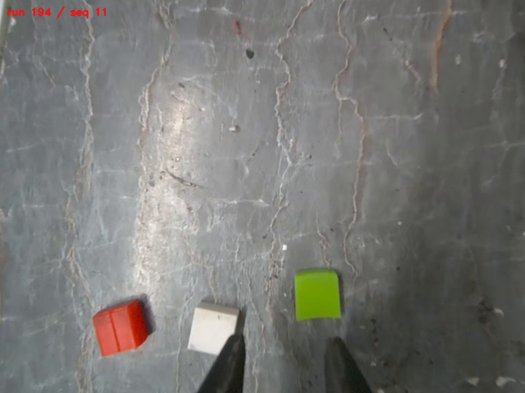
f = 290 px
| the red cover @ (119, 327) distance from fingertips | 74 mm. |
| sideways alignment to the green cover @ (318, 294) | 10 mm right. |
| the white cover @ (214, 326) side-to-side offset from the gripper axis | 32 mm left. |
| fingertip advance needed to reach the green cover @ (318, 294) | 25 mm. |
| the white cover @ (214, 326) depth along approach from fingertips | 19 mm. |
